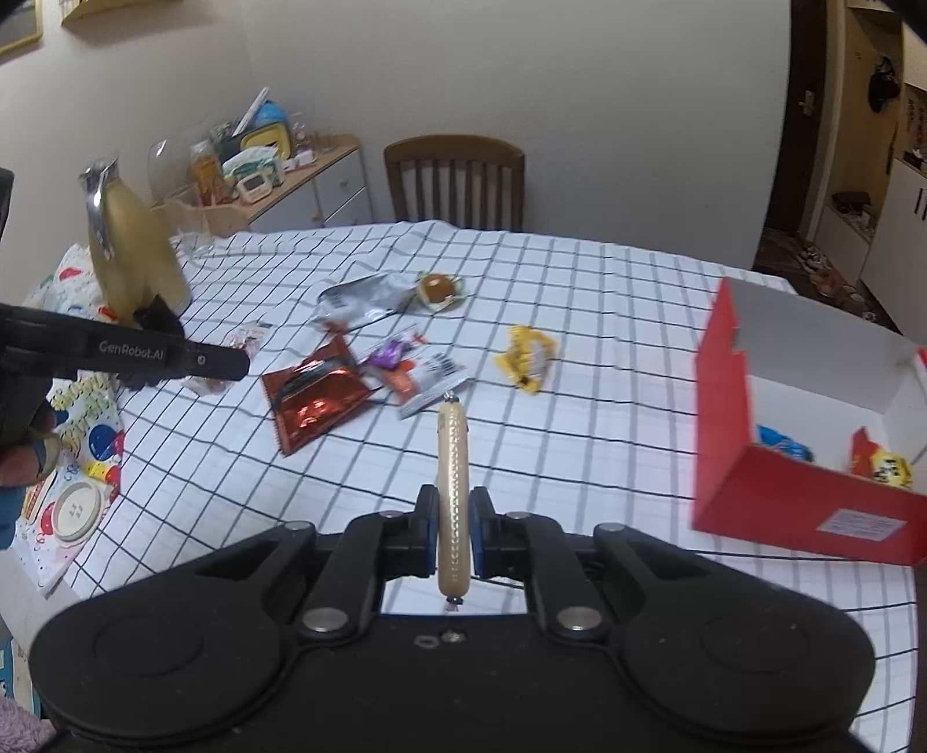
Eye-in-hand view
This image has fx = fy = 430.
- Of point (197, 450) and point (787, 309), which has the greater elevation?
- Point (787, 309).
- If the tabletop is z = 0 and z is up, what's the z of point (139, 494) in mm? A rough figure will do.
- Approximately 0 mm.
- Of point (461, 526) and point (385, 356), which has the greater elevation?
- Point (461, 526).
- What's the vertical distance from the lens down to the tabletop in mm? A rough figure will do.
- Approximately 290 mm.
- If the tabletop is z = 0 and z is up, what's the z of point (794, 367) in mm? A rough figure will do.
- Approximately 30 mm.
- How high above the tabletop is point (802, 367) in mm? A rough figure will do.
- Approximately 33 mm.
